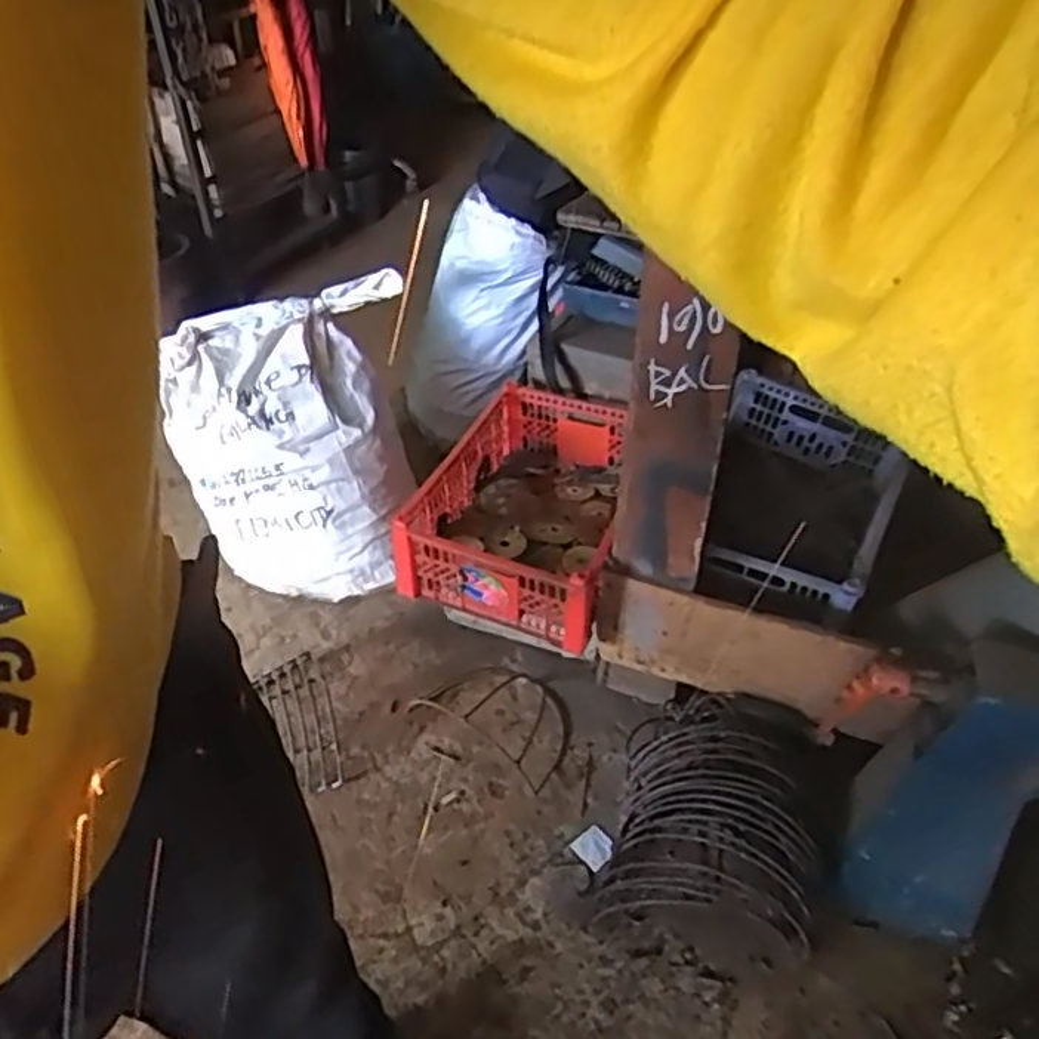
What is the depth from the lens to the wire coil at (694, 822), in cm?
118.0
